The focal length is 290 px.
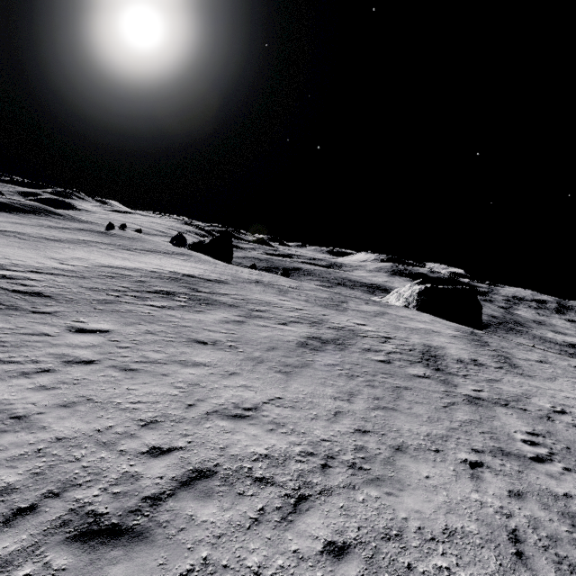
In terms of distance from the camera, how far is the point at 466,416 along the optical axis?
38.8 ft

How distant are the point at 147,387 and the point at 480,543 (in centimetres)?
912

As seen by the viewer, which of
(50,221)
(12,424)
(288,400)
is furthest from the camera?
(50,221)

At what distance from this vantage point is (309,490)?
6.30 m

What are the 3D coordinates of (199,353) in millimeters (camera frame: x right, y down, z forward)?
(-3812, 2805, 12383)

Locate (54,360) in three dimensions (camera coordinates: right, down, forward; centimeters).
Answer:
(-761, 236, 938)

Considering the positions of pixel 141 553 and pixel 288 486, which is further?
pixel 288 486

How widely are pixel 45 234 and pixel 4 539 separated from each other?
44.5m

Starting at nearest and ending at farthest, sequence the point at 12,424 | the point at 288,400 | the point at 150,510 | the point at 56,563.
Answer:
the point at 56,563 < the point at 150,510 < the point at 12,424 < the point at 288,400

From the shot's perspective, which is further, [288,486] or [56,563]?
[288,486]

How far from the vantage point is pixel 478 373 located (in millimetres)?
18062

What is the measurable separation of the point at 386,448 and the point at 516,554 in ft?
10.5

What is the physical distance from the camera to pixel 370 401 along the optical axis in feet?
36.9

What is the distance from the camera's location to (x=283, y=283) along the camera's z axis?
39594 mm

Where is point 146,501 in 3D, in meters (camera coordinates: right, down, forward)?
(-2.59, 3.91, 5.26)

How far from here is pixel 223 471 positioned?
6340mm

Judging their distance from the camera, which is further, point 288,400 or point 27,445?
point 288,400

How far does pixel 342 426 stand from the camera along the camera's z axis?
9125 mm

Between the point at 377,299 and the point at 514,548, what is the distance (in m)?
53.5

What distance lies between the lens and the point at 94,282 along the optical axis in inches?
792

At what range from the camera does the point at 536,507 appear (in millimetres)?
7340

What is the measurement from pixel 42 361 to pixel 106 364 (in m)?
1.77

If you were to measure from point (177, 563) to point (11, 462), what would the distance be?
385 cm
